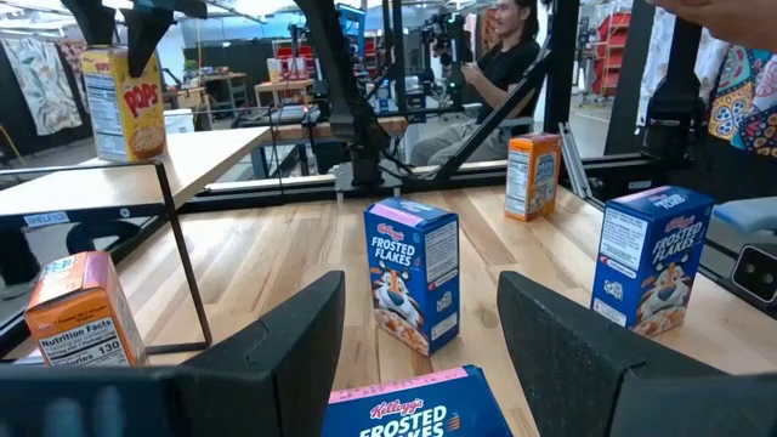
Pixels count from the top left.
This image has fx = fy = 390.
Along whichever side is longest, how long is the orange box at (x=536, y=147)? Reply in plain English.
It measures roughly 0.130 m.
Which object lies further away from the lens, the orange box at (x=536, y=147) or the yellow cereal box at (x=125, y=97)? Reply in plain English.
The orange box is the farther one.
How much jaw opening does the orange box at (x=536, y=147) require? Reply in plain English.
Around 0.080 m across.
